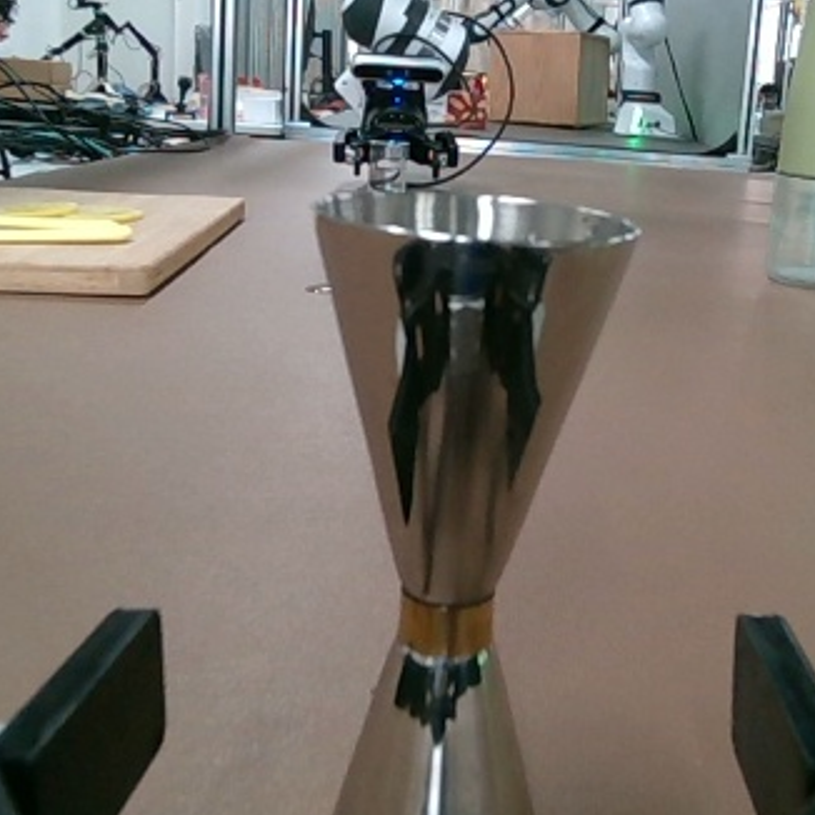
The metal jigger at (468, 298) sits 7.4cm from the gripper's fingertips.
